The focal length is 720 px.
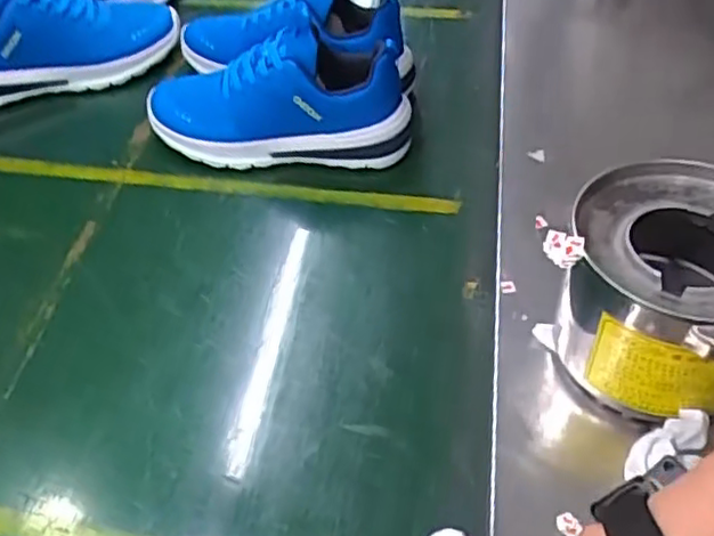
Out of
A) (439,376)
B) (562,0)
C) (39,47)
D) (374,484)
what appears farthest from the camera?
(562,0)

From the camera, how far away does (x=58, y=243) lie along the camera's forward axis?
26.12 inches

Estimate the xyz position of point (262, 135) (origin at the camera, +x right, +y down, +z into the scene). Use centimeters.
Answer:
(-8.8, -12.5, 67.6)

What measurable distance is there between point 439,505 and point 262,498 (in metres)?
0.12

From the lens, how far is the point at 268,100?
65.8cm

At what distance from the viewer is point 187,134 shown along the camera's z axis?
2.285ft

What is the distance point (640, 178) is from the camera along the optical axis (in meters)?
0.49

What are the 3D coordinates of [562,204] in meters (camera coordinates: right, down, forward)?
(0.182, -0.056, 0.637)

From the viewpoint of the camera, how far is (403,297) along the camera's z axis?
1.961 feet

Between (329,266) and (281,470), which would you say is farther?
(329,266)

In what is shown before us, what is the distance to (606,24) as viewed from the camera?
124.2 centimetres

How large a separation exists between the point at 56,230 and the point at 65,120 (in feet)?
0.68

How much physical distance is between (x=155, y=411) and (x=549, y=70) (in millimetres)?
1000

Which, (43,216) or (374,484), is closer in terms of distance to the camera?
(374,484)

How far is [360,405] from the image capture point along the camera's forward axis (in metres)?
0.53

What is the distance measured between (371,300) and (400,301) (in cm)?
2.5

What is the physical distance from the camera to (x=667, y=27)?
1.33 m

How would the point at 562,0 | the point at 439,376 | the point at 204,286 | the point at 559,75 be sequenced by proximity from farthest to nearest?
the point at 559,75
the point at 562,0
the point at 204,286
the point at 439,376

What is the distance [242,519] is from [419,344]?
0.612 ft

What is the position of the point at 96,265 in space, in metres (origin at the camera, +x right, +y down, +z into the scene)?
(-0.228, -0.002, 0.631)

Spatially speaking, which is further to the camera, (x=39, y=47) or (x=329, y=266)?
(x=39, y=47)

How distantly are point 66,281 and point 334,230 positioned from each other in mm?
235

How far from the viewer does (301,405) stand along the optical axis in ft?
1.74
